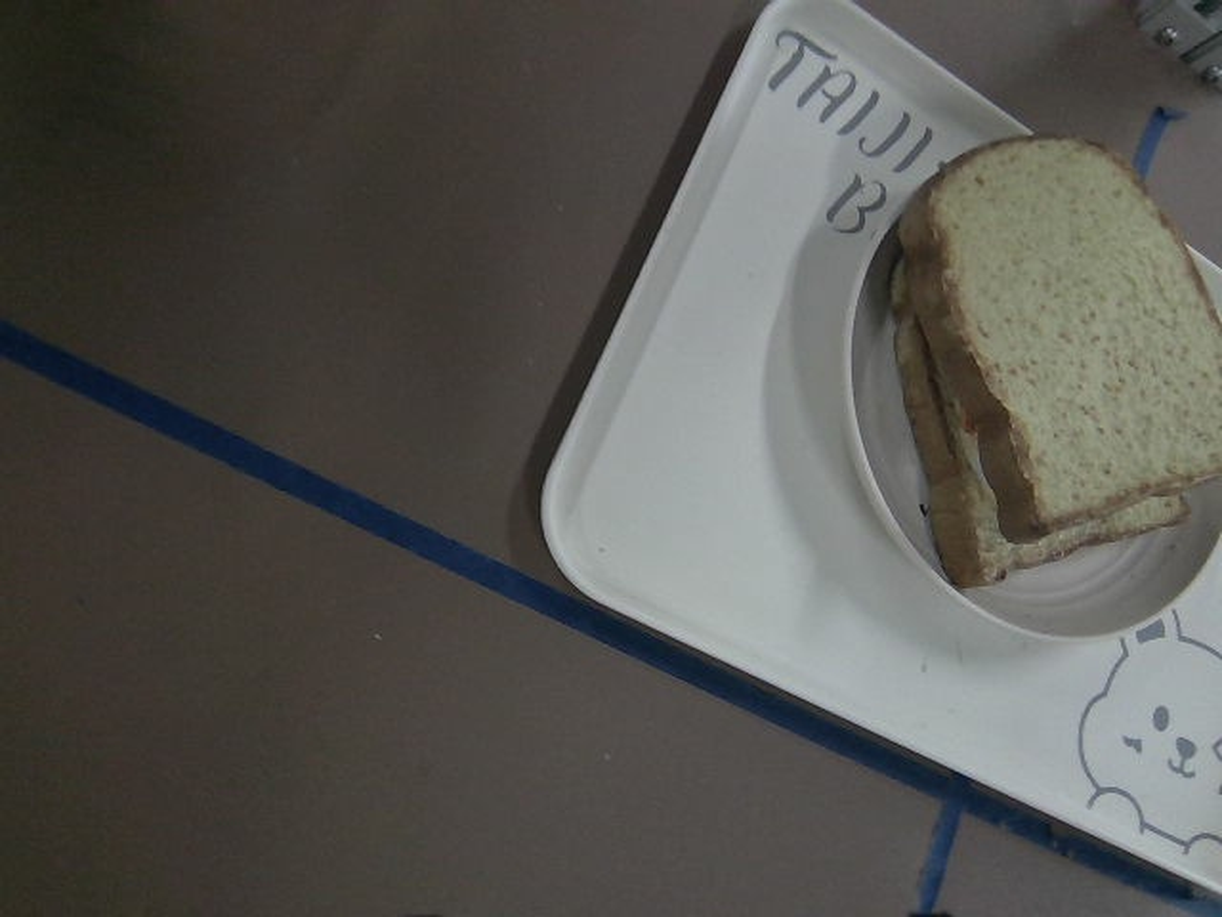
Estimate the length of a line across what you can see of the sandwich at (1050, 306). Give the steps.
Actual span: about 16.0 cm
Endpoints: (1014, 141), (1102, 544)
Span in the image = sqrt((1102 - 1014)^2 + (544 - 141)^2) = 412 px
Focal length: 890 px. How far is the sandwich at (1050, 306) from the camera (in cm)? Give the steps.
Distance = focal length * actual span / span in the image = 890 * 16.0 / 412 = 34.6 cm
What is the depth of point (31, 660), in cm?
26.2
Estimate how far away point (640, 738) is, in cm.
31.5
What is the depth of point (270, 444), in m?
0.289
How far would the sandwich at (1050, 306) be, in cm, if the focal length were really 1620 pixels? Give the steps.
Distance = focal length * actual span / span in the image = 1620 * 16.0 / 412 = 62.9 cm
